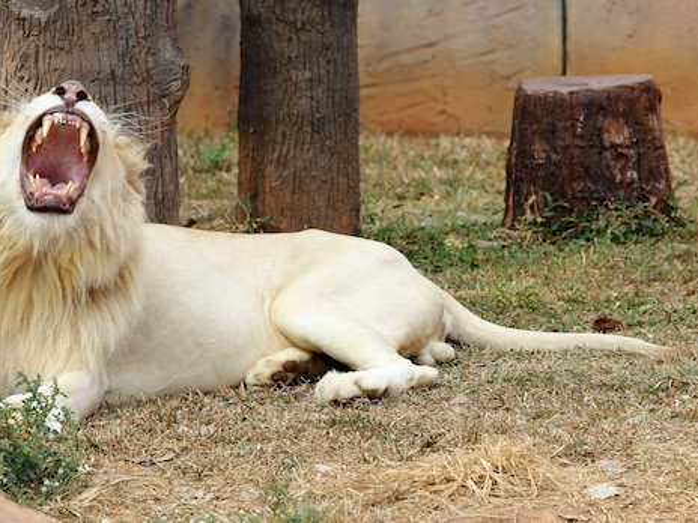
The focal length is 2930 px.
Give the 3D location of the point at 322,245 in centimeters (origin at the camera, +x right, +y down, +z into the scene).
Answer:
(-10, -6, 1141)

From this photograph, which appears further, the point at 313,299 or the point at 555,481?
the point at 313,299

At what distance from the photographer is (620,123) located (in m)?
16.5

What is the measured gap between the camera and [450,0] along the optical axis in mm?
24001

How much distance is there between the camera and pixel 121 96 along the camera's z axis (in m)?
12.7

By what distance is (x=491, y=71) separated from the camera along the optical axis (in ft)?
79.2

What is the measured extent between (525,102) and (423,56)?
7.55 m

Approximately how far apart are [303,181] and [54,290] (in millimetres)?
6149

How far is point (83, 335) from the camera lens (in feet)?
32.0

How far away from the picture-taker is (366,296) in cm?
1096

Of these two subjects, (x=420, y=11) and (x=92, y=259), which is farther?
(x=420, y=11)

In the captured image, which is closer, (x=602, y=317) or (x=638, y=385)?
(x=638, y=385)

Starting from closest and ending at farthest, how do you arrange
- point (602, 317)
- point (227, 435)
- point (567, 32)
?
point (227, 435), point (602, 317), point (567, 32)

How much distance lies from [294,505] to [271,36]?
7958mm

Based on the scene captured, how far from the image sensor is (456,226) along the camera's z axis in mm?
17810

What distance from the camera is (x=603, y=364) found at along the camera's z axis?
35.8 ft

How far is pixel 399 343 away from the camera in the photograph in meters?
10.9

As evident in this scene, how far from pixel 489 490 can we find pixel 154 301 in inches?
107

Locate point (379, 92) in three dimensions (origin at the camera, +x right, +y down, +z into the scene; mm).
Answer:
(257, -1409, 24445)

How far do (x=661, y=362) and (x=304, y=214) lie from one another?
16.5ft

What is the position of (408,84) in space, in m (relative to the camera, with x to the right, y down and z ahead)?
(0.49, -1.47, 24.37)

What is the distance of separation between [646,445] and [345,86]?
719 centimetres

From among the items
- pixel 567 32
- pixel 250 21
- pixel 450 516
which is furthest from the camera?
pixel 567 32
